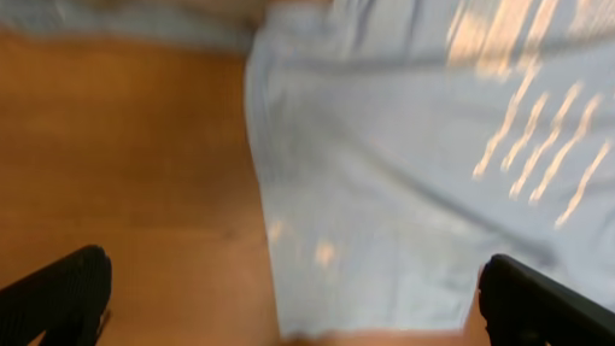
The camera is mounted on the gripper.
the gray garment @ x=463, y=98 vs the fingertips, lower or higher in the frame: Higher
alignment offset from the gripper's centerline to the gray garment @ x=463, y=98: Right: 6 inches, down: 2 inches
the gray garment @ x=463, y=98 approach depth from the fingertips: 10 inches
